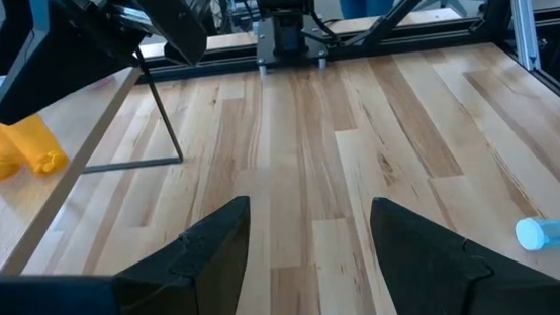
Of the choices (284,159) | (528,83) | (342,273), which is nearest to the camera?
(342,273)

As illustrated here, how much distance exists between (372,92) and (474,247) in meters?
0.454

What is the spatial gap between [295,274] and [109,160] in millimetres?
312

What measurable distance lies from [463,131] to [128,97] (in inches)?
20.98

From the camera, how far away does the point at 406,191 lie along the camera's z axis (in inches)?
13.82

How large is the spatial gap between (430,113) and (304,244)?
0.263m

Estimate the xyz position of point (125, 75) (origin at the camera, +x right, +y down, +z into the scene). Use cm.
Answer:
(-14.6, -7.8, 31.1)

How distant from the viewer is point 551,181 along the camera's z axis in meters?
0.335

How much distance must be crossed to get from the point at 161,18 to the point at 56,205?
0.433ft

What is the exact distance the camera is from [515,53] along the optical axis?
526mm

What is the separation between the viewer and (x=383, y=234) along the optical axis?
0.312ft

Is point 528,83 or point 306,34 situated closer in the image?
point 528,83

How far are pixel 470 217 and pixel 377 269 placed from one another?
0.111 metres

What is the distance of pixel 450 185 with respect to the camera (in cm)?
34.9

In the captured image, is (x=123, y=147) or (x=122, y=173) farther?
(x=123, y=147)

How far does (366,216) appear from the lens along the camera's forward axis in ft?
1.094

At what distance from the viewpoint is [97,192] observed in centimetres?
41.2

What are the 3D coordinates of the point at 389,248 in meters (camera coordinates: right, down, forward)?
(0.031, 0.026, 0.091)

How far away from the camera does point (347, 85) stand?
0.521 m

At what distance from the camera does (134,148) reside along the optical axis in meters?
0.468

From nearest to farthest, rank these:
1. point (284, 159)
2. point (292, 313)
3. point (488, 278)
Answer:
point (488, 278) → point (292, 313) → point (284, 159)

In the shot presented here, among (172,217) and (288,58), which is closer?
(172,217)

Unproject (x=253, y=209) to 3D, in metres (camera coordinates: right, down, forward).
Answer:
(-0.029, 0.057, 0.359)
